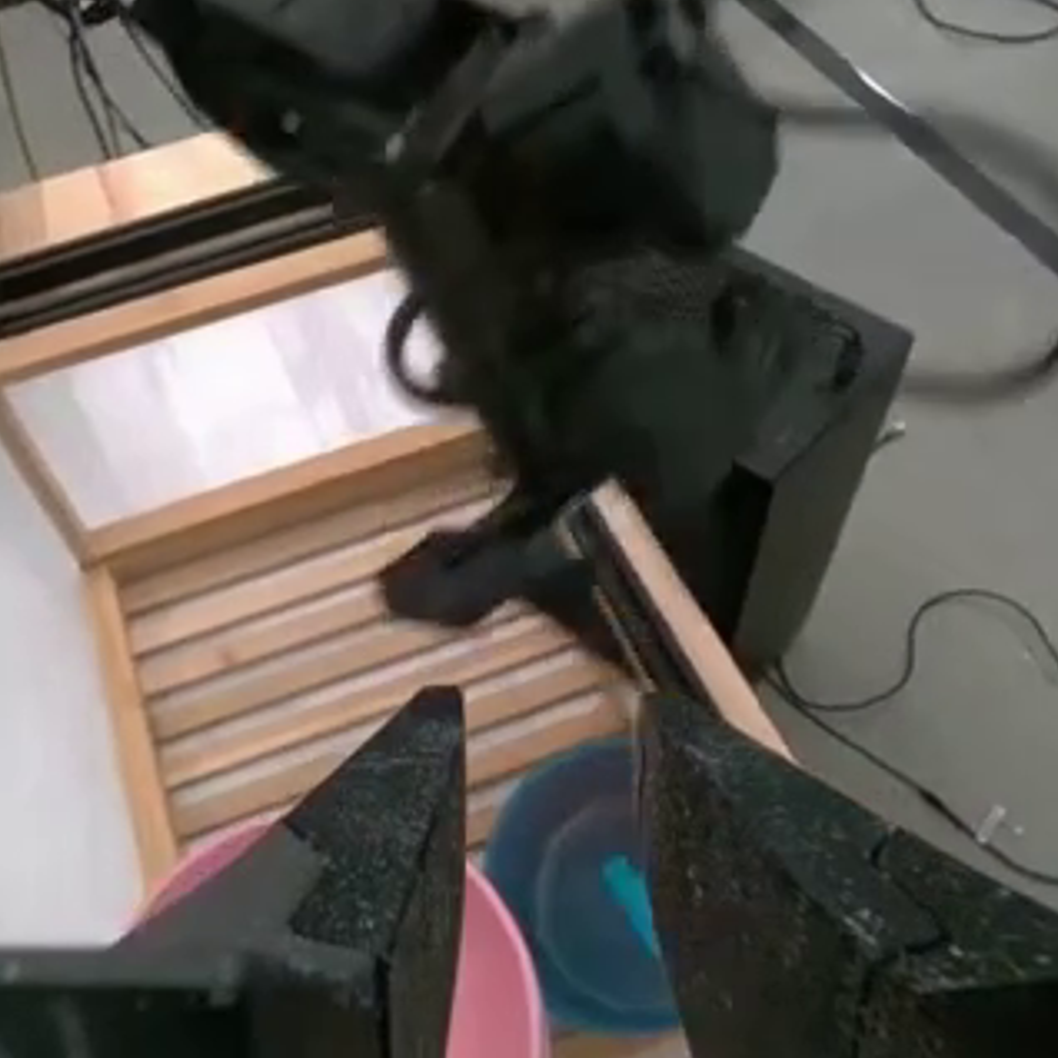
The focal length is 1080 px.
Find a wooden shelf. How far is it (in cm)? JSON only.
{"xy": [307, 613], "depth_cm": 58.8}
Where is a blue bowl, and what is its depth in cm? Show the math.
Position in the image: (577, 896)
Edge pixels: (549, 757), (596, 1032)
Size in pixels = sqrt((596 - 549)^2 + (1032 - 757)^2) = 279 px
Physical size: about 11.5 cm
Distance = focal length * physical size / size in pixels = 1080 * 11.5 / 279 = 44.5 cm
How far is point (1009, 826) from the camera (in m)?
1.343
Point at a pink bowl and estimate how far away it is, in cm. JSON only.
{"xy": [507, 1029], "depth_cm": 34.8}
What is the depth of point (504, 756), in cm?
53.4
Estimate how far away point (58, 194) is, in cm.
83.4
